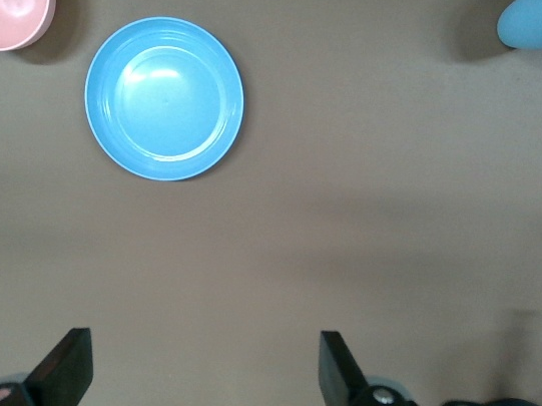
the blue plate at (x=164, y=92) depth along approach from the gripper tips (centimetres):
35.2
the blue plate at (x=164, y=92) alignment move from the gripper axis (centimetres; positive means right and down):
(-7.6, -15.6)
